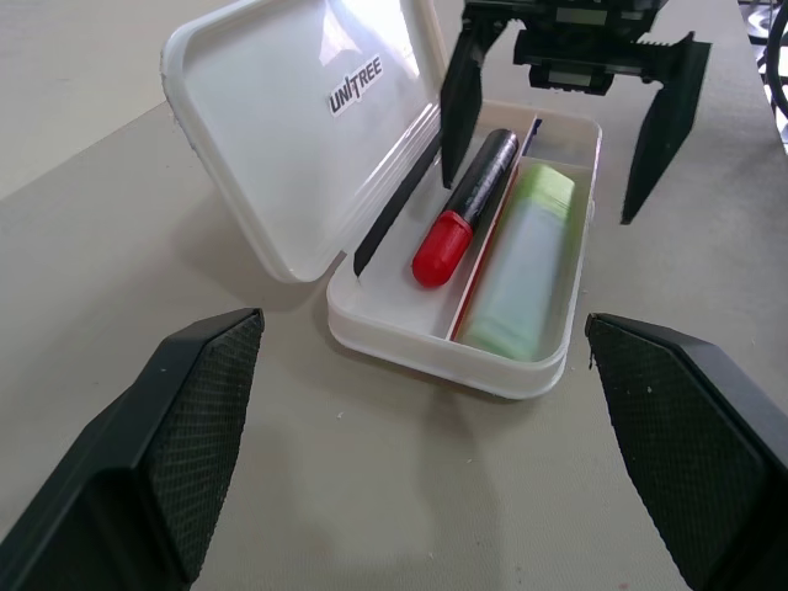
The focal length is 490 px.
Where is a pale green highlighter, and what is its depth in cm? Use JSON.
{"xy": [505, 323], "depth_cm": 15.3}
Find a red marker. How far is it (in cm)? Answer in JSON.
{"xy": [450, 237], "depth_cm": 17.8}
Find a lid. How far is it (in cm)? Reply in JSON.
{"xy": [349, 80], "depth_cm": 19.0}
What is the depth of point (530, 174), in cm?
20.8
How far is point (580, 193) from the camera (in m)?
0.20
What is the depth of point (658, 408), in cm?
7.6
